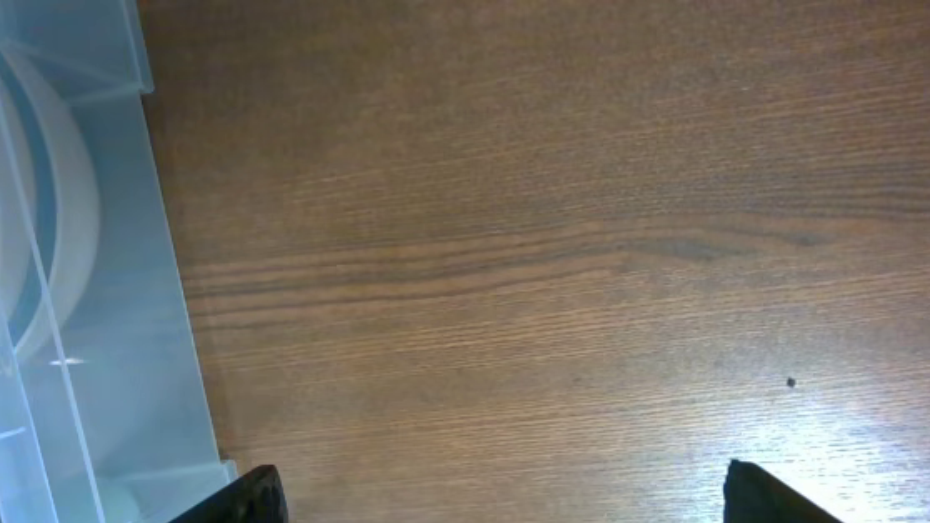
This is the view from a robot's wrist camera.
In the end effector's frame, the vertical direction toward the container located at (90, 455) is down.
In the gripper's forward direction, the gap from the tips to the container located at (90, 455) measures 16.9cm.
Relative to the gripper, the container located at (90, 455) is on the left.
